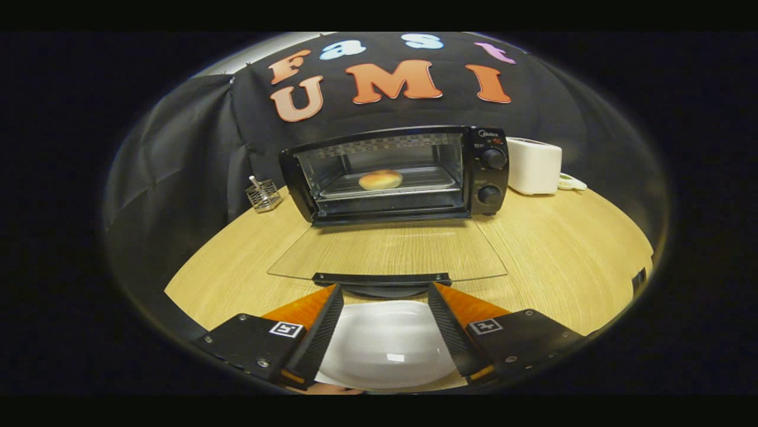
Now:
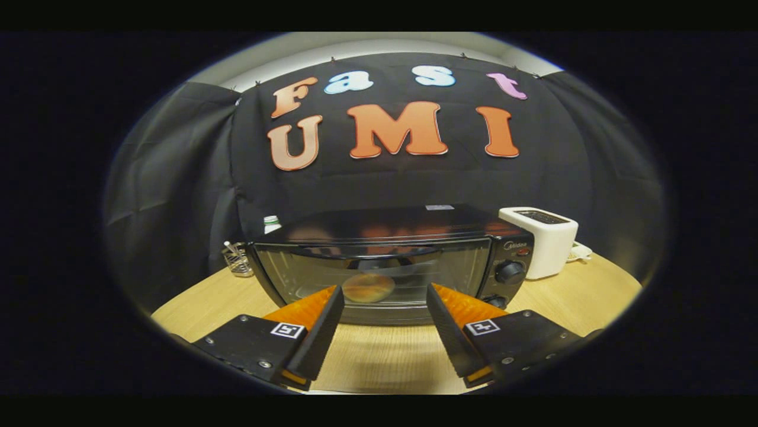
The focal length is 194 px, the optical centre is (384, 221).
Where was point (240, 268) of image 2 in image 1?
[264, 204]
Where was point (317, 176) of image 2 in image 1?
[324, 121]
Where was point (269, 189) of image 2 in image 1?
[278, 141]
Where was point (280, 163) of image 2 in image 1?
[288, 117]
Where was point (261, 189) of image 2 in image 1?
[270, 142]
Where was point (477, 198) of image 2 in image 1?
hidden
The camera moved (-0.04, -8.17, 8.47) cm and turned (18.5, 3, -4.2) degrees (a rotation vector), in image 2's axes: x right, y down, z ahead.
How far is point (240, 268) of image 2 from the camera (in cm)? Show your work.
Same point in image 1: (264, 204)
Lens distortion: too large to triangulate
Estimated depth ≈ 43.0 cm
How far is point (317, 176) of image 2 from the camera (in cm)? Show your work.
Same point in image 1: (324, 121)
Lens distortion: too large to triangulate
Estimated depth ≈ 82.1 cm
